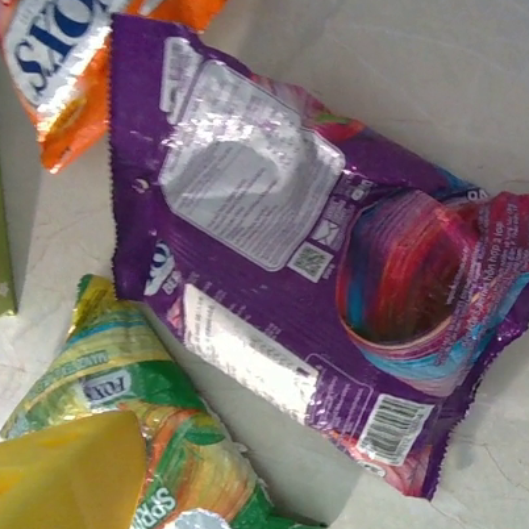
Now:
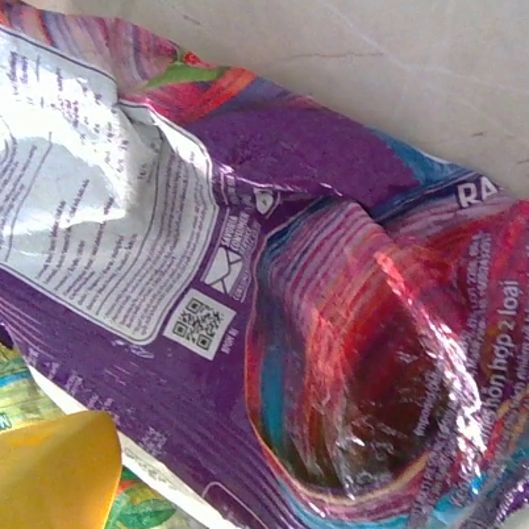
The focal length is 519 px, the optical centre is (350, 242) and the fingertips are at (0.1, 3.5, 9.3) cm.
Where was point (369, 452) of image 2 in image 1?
[419, 317]
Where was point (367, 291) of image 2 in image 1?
[428, 229]
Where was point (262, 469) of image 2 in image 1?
[346, 342]
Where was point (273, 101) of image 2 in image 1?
[377, 138]
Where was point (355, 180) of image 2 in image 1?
[420, 180]
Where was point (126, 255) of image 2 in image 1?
[264, 220]
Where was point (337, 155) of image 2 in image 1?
[411, 167]
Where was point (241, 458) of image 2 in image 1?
[331, 338]
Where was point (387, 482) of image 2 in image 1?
[427, 333]
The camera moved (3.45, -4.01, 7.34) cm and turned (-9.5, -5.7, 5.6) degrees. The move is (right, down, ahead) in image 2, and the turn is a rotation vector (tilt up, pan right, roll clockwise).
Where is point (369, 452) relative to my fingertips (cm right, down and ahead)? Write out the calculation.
In image 1: (419, 317)
Lens distortion: small
With the camera's turn undone = (419, 317) rotated by (9.5, 5.7, -5.6) degrees = (474, 221)
Disparity in y = 221 − 452 = -231 px
Pixels from centre = 221 − 242 = -21 px
Depth = (focal length × move down − pixels from centre × move ahead) ÷ disparity = (519 × (-4.01) − (-21) × 7.34) ÷ (-231) = (-2081.19 − (-154.14)) ÷ (-231) = -1927.05 ÷ (-231) = 8.3 cm
Right of the camera = (x − centre x) × depth ÷ focal length = (369 − 350) × 8.3 ÷ 519 = 0.3 cm
Down from the camera = (y − centre y) × depth ÷ focal length = (452 − 242) × 8.3 ÷ 519 = 3.4 cm
From the fingertips = (right, down, depth) − fingertips = (0.3, 3.4, 8.3) − (0.1, 3.5, 9.3) = (0.2, -0.1, -1.0) cm
Would closing now pinch that exact spot? yes
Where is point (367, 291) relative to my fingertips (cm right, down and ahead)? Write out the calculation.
In image 1: (428, 229)
Lens distortion: small
With the camera's turn undone = (428, 229) rotated by (9.5, 5.7, -5.6) degrees = (478, 130)
Disparity in y = 130 − 291 = -161 px
Pixels from centre = 130 − 242 = -112 px
Depth = (focal length × move down − pixels from centre × move ahead) ÷ disparity = (519 × (-4.01) − (-112) × 7.34) ÷ (-161) = (-2081.19 − (-822.08)) ÷ (-161) = -1259.11 ÷ (-161) = 7.8 cm
Right of the camera = (x − centre x) × depth ÷ focal length = (367 − 350) × 7.8 ÷ 519 = 0.3 cm
Down from the camera = (y − centre y) × depth ÷ focal length = (291 − 242) × 7.8 ÷ 519 = 0.7 cm
From the fingertips = (right, down, depth) − fingertips = (0.3, 0.7, 7.8) − (0.1, 3.5, 9.3) = (0.2, -2.8, -1.5) cm
Would closing now pinch that exact spot? no
